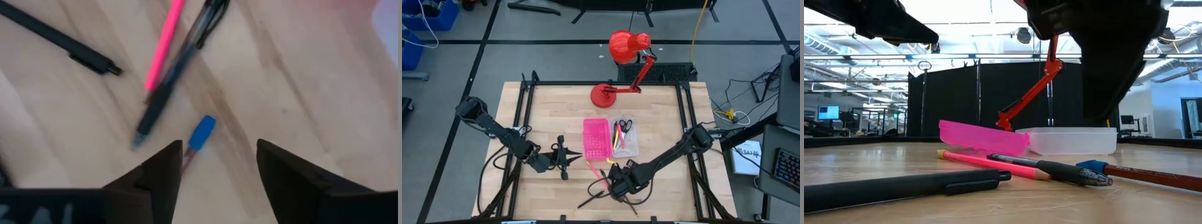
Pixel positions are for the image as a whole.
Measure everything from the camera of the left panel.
### To get the pink pencil seen at column 163, row 46 straight ahead of the gripper, up or down in its camera view?
up

### I need the distance from the fingertips to the blue-tipped pencil seen at column 202, row 132. In millimeters, please. Just the number.
29

### Robot, how far forward along the tool axis is the pink pencil seen at column 163, row 46 from your fingertips? In millimeters, please. Just the number.
42

